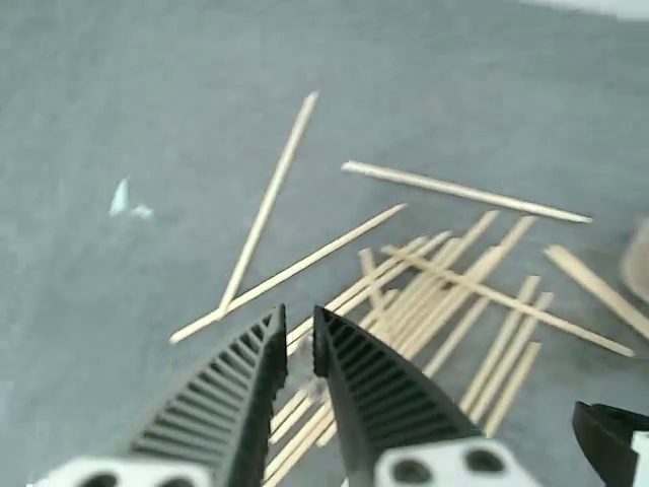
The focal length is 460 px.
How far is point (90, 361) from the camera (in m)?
0.28
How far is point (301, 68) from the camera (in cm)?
30.8
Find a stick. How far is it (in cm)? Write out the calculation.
Position in the image: (383, 172)
Edges: (343, 164), (592, 220)
Size in the image = sqrt((592 - 343)^2 + (220 - 164)^2) = 255 px
Actual size: about 18.9 cm
Depth = focal length * actual size / size in the image = 460 * 18.9 / 255 = 34.1 cm
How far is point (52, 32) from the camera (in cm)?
28.3
